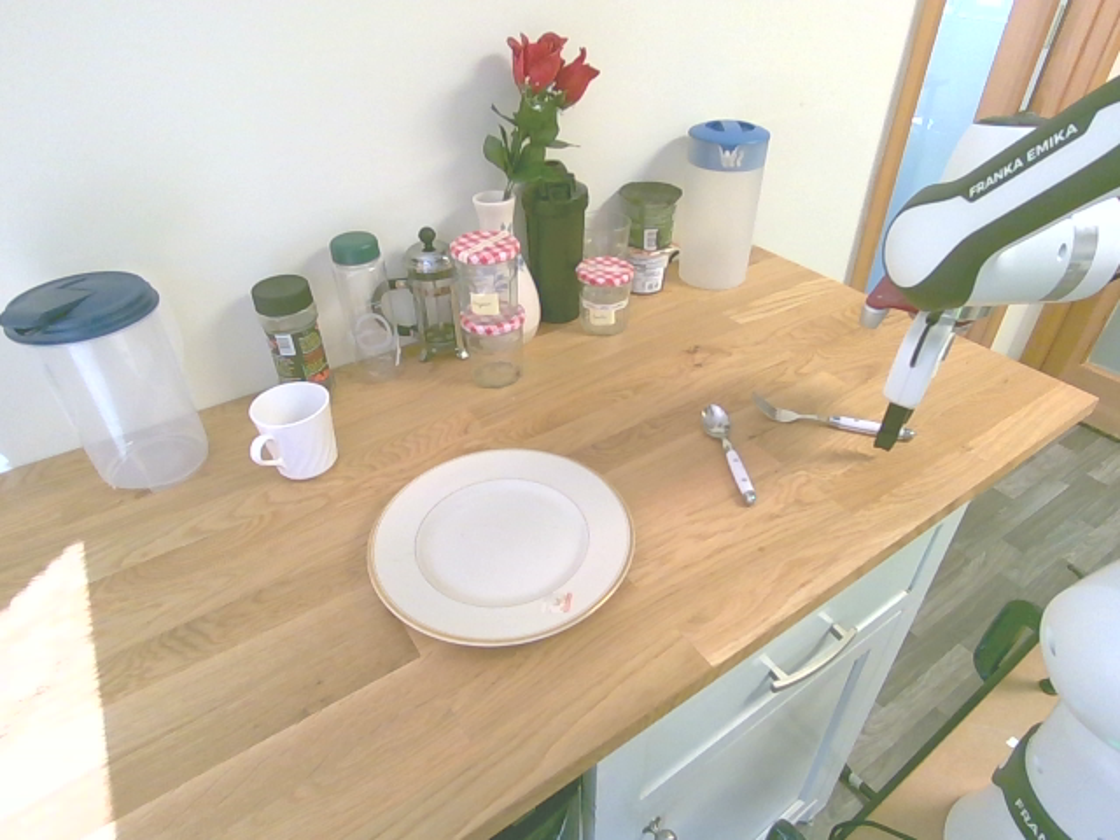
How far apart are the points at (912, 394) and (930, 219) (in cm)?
19.5
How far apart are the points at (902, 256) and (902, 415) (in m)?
0.238
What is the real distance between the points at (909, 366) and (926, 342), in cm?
2.7
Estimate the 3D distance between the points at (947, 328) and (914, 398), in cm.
7.3
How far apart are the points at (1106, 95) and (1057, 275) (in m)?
0.163
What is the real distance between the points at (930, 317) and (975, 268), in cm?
13.0
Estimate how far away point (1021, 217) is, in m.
0.457
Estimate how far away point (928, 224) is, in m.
0.526
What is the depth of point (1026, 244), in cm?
51.4
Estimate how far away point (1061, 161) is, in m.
0.428
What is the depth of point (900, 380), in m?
0.661
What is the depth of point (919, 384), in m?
0.652
